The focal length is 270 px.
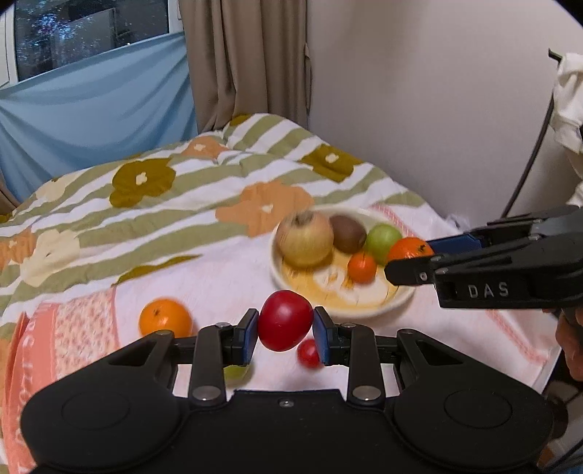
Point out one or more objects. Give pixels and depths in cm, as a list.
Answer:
- plate (397, 301): 27.9 cm
- towel (226, 270): 35.4 cm
- red fruit (285, 320): 13.6 cm

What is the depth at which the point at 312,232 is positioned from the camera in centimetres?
31.6

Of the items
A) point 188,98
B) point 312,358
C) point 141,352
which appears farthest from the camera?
point 188,98

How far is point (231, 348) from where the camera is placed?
0.102 meters

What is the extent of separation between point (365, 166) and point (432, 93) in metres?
0.394

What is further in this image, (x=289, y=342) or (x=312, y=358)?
(x=312, y=358)

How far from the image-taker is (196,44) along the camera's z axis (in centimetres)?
88.3

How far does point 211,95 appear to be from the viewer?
107.8 centimetres

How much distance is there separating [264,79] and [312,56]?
0.313 meters

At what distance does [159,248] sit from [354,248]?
1.633 ft

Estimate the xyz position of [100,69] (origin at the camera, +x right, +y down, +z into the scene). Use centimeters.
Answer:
(-89.5, -88.3, 84.0)

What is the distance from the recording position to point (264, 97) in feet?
3.929

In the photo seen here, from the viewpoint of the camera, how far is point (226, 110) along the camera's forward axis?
1109 millimetres

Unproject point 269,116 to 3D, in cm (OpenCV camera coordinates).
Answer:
(-7.3, -59.6, 108.1)

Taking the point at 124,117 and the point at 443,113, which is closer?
the point at 443,113

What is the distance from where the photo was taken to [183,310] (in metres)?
0.265

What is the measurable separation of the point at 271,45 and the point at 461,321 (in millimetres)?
1391

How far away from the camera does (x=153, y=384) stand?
0.061m
